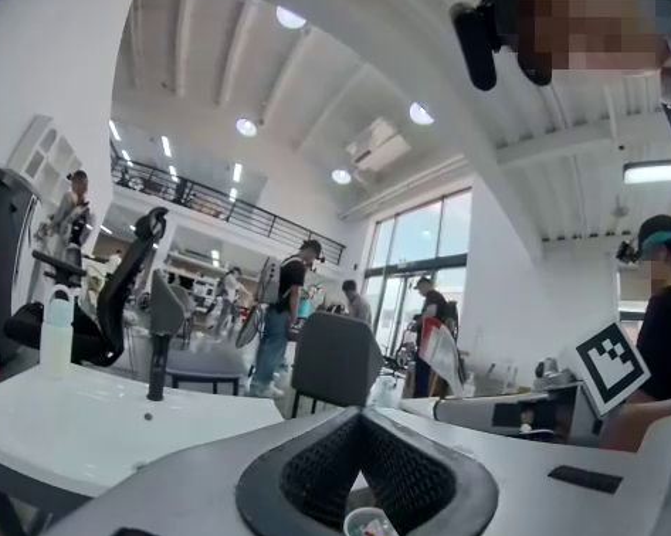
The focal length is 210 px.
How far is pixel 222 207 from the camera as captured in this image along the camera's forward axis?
5.342m

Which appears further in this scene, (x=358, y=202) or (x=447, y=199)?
(x=358, y=202)

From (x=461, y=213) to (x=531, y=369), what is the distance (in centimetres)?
331.2

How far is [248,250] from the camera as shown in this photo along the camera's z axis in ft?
17.958

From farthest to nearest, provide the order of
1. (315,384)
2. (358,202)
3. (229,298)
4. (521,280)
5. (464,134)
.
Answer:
1. (358,202)
2. (229,298)
3. (521,280)
4. (464,134)
5. (315,384)

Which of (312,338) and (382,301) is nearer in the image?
(312,338)

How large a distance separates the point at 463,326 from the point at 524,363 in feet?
3.673

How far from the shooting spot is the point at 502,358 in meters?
2.322

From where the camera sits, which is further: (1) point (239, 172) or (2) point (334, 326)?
(1) point (239, 172)

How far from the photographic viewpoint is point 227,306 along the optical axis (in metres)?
4.126

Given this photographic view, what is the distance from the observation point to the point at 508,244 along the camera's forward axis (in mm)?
2864

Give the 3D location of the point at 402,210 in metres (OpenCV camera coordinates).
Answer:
(1.783, -1.597, 5.684)

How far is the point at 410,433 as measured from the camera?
6.8 cm

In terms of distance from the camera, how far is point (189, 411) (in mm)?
410

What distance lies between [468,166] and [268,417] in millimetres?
5291

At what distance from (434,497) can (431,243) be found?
5.033m

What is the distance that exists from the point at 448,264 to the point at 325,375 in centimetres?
390.5

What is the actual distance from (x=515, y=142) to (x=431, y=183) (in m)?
3.469

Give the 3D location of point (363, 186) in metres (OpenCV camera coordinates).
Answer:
(0.806, -2.421, 6.237)

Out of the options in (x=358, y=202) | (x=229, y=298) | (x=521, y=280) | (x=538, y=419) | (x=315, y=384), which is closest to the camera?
(x=538, y=419)

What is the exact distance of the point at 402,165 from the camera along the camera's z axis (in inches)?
210.76

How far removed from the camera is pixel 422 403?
0.908m

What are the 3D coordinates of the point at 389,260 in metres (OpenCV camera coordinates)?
(1.406, -0.223, 5.545)
